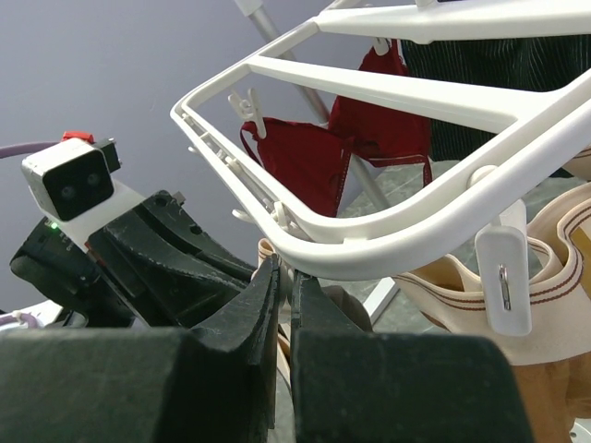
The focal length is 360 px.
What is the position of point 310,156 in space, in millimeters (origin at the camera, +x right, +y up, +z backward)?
(9, 70, -406)

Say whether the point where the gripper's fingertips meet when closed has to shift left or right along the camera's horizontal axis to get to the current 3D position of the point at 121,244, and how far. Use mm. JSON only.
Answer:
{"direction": "left", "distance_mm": 110}

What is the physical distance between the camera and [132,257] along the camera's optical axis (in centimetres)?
23.0

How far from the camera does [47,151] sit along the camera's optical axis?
0.23m

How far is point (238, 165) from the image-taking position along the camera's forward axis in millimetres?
195

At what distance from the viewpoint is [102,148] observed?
0.795 feet

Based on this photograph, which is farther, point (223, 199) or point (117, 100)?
point (223, 199)

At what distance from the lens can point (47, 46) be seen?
574mm

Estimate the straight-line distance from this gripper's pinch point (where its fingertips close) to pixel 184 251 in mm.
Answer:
116

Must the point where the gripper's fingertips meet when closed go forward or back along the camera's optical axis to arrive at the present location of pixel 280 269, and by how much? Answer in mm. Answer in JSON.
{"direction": "back", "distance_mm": 22}

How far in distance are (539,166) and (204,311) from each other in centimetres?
20.0

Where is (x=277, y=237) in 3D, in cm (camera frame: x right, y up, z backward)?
(-0.9, -0.6, -12.9)

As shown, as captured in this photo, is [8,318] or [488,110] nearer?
[488,110]

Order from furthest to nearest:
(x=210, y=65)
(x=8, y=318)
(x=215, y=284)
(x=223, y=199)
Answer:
(x=223, y=199), (x=210, y=65), (x=8, y=318), (x=215, y=284)

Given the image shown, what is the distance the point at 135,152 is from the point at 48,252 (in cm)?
44.9

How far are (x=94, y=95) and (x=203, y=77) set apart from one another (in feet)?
0.63

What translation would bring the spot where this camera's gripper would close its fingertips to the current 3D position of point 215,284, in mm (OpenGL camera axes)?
(-48, -22, -74)

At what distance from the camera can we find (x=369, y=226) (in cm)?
11.3

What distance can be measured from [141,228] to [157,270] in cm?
3.2

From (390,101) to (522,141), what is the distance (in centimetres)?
8.1

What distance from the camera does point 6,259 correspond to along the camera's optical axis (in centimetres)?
63.6

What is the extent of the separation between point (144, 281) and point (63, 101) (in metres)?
0.54

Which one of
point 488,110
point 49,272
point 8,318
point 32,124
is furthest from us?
point 32,124

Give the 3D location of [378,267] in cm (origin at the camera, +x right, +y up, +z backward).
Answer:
(2.2, -1.4, -10.7)

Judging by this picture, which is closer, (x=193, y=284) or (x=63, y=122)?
(x=193, y=284)

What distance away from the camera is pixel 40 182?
21.2 centimetres

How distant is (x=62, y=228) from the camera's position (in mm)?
236
